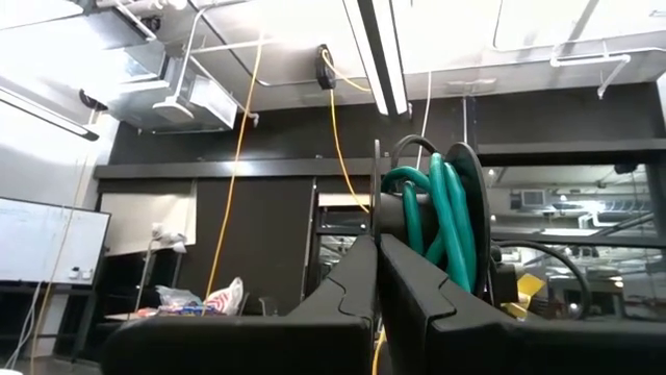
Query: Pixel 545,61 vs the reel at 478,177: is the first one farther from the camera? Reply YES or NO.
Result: YES
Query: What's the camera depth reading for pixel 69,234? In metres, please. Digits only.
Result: 3.77
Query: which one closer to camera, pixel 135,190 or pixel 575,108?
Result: pixel 575,108
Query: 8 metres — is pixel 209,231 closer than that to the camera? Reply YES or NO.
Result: YES
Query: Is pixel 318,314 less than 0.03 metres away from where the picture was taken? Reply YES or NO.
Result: NO
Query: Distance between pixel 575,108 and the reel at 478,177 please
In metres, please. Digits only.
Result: 4.15
